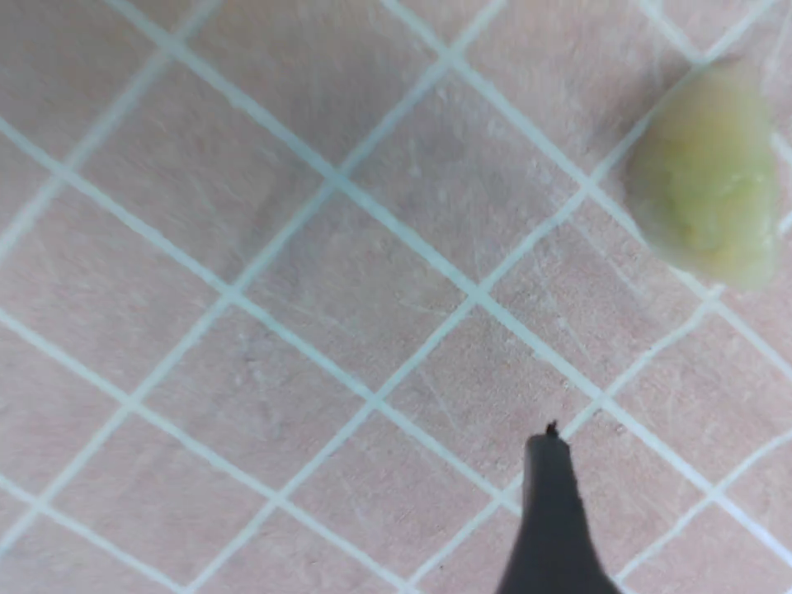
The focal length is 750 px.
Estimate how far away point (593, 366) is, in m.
0.202
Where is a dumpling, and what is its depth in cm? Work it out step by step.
Position in the image: (705, 177)
Opposite edges: (701, 68), (701, 278)
Span in pixels = 278 − 68 = 210 px
Actual span ≈ 5.2 cm
Distance from the camera = focal length × actual span ÷ span in pixels = 750 × 5.2 ÷ 210 = 18.6 cm
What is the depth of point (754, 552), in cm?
22.5
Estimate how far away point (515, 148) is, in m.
0.183
